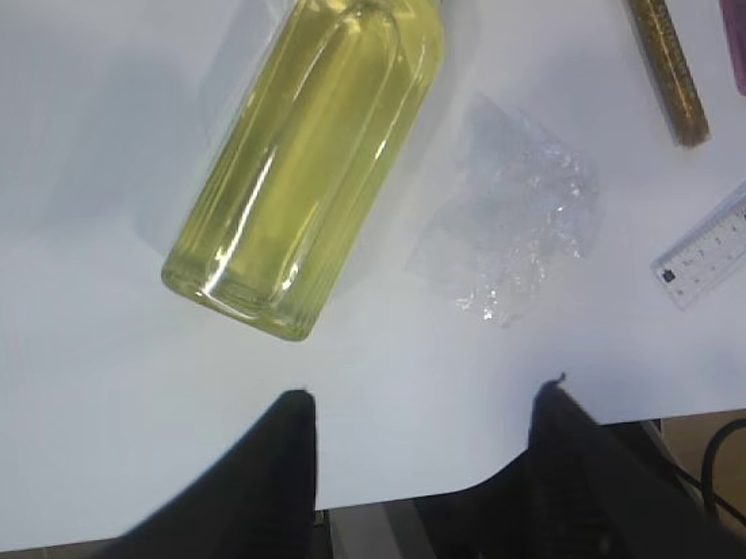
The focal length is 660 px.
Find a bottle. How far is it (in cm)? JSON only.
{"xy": [335, 99], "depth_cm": 24.3}
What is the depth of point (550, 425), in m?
0.10
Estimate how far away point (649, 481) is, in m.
0.09
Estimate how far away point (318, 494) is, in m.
0.31
